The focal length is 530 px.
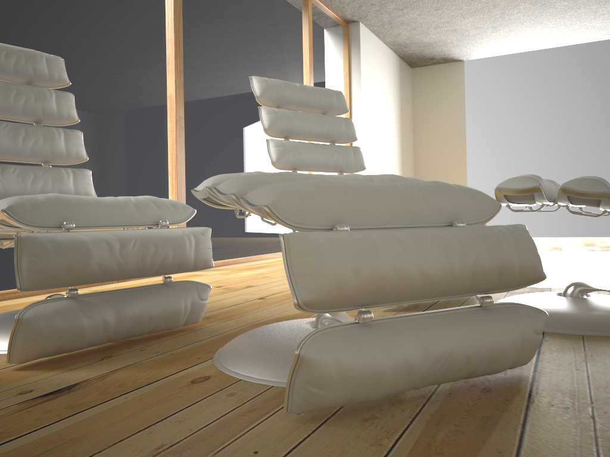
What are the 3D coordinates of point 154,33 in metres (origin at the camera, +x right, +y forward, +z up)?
(-0.88, 3.10, 1.06)

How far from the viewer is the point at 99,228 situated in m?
1.35

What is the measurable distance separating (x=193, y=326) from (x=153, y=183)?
5.42ft

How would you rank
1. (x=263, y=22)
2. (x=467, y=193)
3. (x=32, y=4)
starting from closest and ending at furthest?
(x=467, y=193) < (x=32, y=4) < (x=263, y=22)

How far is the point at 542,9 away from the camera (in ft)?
18.1

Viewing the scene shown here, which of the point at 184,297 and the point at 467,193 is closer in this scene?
the point at 467,193

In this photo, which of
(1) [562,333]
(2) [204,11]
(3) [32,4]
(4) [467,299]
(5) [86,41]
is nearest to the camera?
(1) [562,333]

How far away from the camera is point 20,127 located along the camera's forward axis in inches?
69.8

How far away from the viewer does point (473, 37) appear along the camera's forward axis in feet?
20.9

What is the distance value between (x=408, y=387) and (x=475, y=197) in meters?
0.44

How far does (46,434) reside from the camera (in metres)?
0.81

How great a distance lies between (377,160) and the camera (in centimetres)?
620

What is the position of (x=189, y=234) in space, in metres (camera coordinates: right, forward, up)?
(-0.32, 1.48, -0.06)

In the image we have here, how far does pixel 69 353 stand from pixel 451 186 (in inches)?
39.2

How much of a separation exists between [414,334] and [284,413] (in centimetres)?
25

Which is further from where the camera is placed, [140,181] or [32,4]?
[140,181]

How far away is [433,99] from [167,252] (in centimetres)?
671

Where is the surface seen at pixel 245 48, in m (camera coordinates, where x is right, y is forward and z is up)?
(-0.45, 3.97, 1.24)

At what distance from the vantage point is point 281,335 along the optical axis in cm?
119

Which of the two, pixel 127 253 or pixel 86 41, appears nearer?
pixel 127 253

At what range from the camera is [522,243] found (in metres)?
1.02

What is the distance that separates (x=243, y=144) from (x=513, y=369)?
308 centimetres

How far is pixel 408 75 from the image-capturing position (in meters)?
7.49
